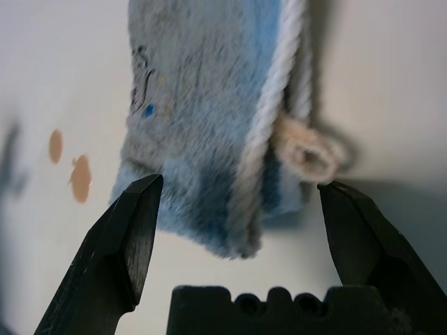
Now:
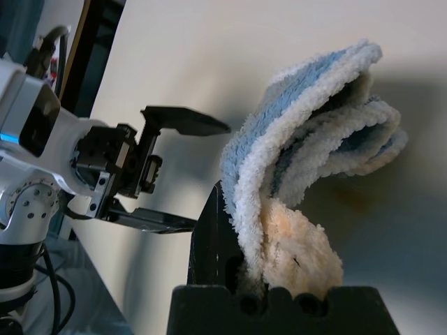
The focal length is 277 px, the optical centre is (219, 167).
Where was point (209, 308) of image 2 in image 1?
on the gripper
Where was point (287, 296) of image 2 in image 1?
on the gripper
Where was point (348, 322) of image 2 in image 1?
on the gripper
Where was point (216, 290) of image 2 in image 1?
on the gripper
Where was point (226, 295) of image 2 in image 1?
on the gripper
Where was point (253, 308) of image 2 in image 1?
on the gripper
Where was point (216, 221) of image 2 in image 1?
on the gripper
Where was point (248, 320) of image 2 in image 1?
on the gripper
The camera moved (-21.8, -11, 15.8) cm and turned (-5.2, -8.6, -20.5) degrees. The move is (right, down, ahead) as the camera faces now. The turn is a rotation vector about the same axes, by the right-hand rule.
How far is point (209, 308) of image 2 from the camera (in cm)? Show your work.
Same point in image 1: it moves with the camera, so can't triangulate
Estimated depth ≈ 6.0 cm
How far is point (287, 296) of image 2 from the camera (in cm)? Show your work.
Same point in image 1: it moves with the camera, so can't triangulate
Estimated depth ≈ 6.3 cm
